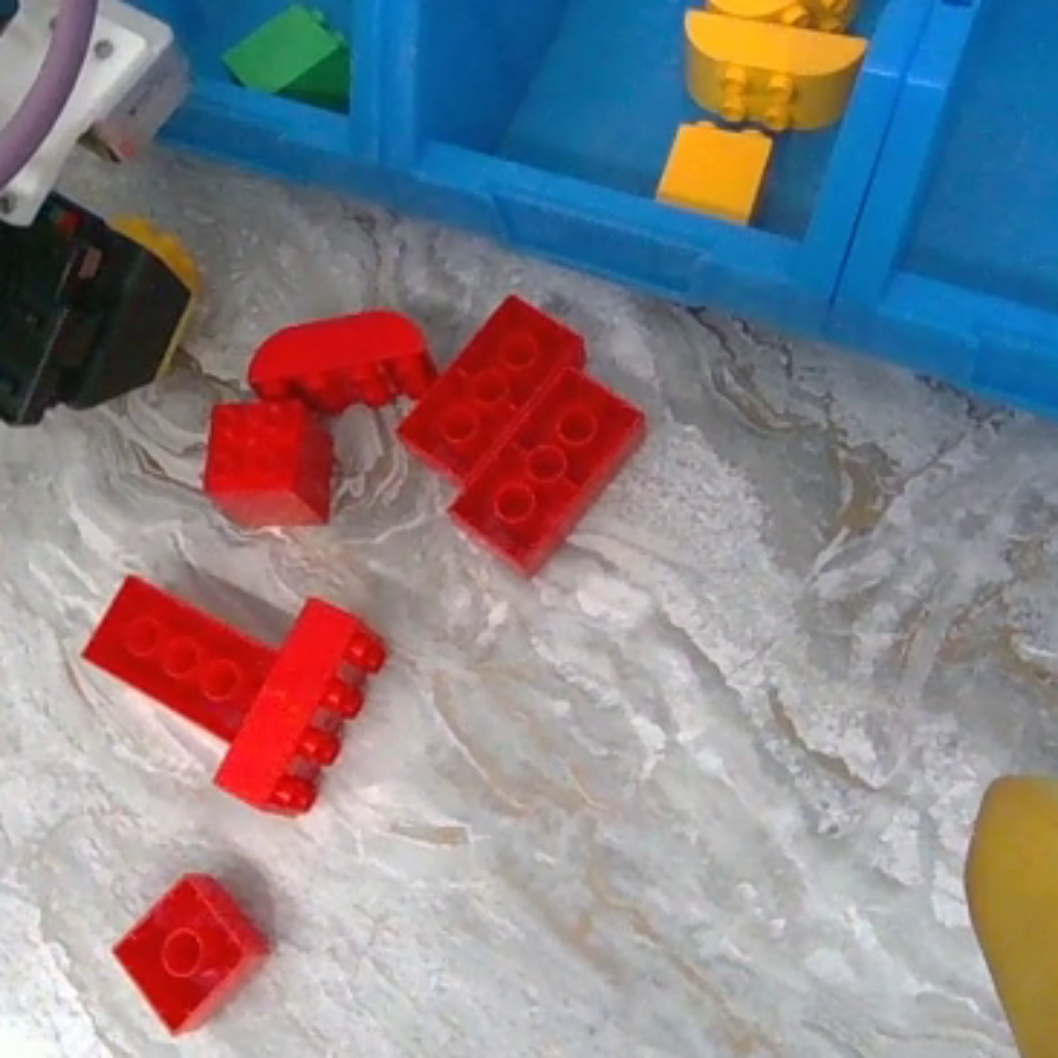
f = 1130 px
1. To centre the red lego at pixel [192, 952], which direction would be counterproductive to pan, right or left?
right
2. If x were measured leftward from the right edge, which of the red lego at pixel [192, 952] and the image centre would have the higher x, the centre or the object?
the object
